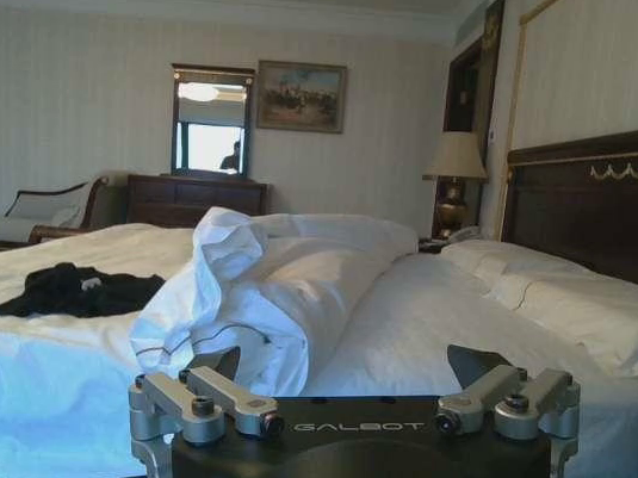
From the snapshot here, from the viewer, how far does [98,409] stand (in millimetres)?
805

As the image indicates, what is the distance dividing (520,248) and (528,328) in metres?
1.074

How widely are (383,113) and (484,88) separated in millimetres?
1198

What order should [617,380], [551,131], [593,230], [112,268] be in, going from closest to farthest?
[617,380], [112,268], [593,230], [551,131]

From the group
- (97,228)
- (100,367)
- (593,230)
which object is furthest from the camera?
(97,228)

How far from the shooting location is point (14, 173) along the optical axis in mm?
4367

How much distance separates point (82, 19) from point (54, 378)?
4.379 m

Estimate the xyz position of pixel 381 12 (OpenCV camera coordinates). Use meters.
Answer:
(0.556, -2.034, 4.243)

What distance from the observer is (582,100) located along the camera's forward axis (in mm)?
2102

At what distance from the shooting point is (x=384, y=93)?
4.334m

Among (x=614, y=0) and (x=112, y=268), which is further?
(x=614, y=0)

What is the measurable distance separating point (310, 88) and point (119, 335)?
378.3 cm

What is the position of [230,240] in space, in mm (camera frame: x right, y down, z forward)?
(-148, 2, 790)

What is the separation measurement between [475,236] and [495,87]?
106.8 centimetres

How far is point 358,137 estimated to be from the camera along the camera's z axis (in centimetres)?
437.8

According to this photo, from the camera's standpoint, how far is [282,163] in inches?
173.15

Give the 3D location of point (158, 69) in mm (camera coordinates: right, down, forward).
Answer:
(-1460, -1535, 4275)

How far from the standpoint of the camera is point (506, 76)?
117.69 inches

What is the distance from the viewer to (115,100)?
4301 mm

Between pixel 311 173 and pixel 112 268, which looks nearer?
pixel 112 268

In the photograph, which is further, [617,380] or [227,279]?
[617,380]

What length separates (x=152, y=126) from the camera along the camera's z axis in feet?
14.217

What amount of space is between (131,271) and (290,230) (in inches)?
19.49
